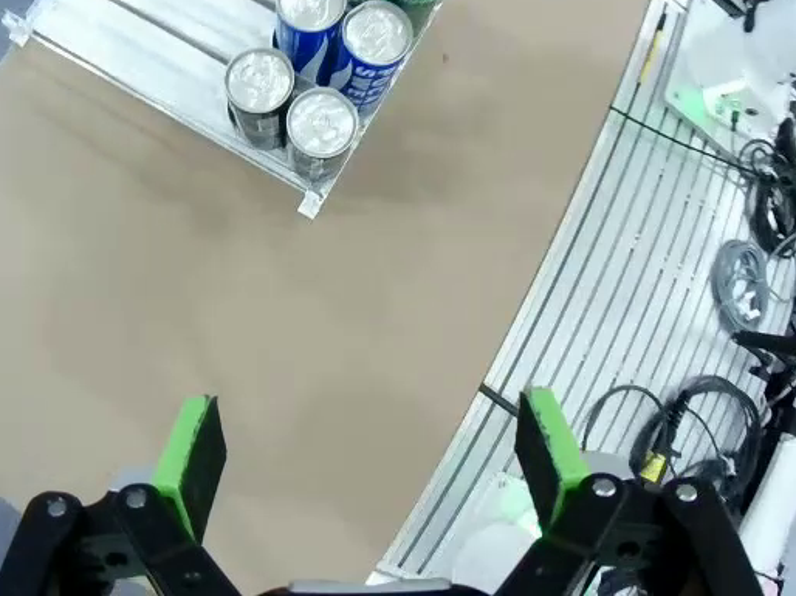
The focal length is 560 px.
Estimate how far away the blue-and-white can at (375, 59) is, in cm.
41.8
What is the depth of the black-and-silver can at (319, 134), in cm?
40.4
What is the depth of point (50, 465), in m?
0.455
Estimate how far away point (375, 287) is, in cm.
52.1
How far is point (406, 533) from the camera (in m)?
0.632
